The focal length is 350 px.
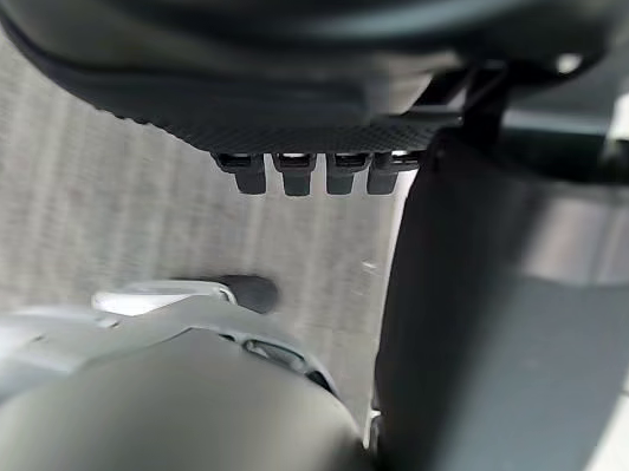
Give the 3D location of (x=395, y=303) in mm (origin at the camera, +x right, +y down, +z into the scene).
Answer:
(14, 12, 61)

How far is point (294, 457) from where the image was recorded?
6.2cm

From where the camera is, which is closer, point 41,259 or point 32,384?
point 32,384

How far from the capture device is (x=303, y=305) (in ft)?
1.996

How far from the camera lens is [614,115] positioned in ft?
0.149

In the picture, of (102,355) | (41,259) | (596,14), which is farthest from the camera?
(41,259)

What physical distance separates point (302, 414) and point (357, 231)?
1.929ft

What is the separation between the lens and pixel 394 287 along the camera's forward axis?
62 millimetres

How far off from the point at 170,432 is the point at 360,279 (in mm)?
600

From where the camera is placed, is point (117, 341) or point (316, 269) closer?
point (117, 341)

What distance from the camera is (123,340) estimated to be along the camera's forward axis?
0.250 ft

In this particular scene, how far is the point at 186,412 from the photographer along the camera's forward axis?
58 mm

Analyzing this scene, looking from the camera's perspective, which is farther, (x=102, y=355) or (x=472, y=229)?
(x=102, y=355)

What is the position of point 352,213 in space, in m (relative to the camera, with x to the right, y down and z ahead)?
(0.072, -0.041, 0.652)

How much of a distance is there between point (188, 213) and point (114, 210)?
11.0 cm

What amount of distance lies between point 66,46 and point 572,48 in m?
0.064

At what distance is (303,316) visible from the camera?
0.605 meters

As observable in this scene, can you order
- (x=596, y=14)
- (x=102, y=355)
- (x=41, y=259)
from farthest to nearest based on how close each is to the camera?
(x=41, y=259) → (x=102, y=355) → (x=596, y=14)

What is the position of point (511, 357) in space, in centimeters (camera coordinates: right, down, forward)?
(2.4, 1.5, 4.3)

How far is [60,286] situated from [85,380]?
57.3cm

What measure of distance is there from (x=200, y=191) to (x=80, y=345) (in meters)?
0.546

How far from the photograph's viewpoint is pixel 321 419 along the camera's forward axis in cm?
7.2

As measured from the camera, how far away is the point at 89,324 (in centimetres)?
8.2
